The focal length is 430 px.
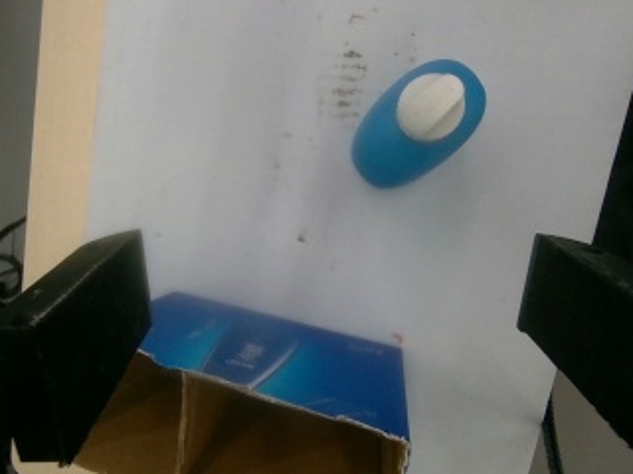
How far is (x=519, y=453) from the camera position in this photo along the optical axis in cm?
41.9

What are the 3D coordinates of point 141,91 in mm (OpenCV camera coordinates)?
(-183, -152, 436)

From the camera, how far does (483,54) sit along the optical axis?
15.19 inches

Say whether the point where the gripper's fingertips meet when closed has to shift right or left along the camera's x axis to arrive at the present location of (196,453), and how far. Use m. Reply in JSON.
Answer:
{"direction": "left", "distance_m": 0.099}

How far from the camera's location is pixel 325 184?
41.8 centimetres

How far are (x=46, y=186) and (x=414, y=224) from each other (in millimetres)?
413

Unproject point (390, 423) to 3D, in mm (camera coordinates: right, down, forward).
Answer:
(48, 121, 281)

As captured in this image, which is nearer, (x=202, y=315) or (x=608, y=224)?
(x=202, y=315)

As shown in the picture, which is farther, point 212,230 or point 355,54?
point 212,230

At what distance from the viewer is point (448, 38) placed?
0.389m

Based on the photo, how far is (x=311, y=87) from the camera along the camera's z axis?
410 mm

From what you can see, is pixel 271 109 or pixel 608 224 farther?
pixel 608 224

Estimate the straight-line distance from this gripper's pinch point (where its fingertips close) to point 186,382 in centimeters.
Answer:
21.8

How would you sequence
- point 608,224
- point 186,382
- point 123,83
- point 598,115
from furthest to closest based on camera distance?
point 608,224 → point 123,83 → point 598,115 → point 186,382

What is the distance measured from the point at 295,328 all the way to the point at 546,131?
0.288m

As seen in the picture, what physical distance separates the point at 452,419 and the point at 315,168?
27.8 cm

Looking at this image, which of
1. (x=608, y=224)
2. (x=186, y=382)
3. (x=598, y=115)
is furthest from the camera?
(x=608, y=224)

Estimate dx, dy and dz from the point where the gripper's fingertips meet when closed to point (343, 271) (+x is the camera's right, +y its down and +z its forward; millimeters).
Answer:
(23, 26, 311)

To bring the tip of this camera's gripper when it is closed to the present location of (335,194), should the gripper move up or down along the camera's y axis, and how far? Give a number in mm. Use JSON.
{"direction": "up", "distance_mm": 49}

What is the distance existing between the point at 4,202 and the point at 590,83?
1402 mm

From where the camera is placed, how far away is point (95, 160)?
0.452 meters

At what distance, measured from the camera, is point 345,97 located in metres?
0.407

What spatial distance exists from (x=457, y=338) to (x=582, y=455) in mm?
841

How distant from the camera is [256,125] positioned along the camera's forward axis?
422 millimetres

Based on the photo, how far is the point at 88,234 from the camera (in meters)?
0.463

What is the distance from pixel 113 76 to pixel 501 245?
16.65 inches

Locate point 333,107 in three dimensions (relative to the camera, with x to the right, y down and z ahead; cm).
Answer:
(1.5, -12.3, 40.9)
